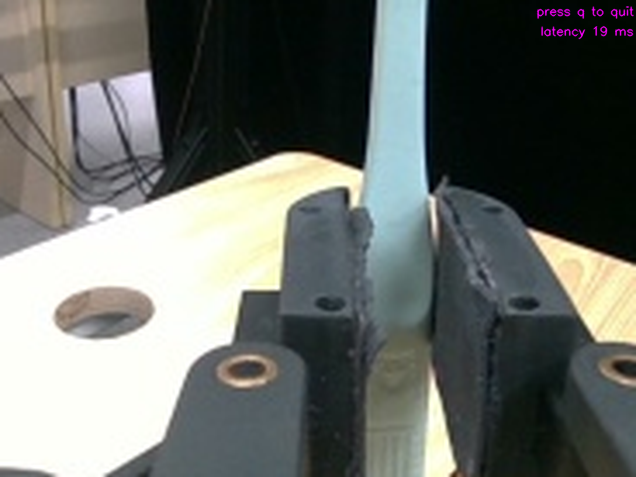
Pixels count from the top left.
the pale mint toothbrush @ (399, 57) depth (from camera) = 4 inches.
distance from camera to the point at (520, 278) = 3 inches.
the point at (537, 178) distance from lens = 36 inches.
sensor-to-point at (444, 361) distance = 4 inches.
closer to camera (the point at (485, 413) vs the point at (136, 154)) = The point at (485, 413).
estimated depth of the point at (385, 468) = 4 inches.
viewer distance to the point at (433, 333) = 4 inches.
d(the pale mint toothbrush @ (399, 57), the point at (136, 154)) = 74 inches.
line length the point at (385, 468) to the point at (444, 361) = 1 inch.
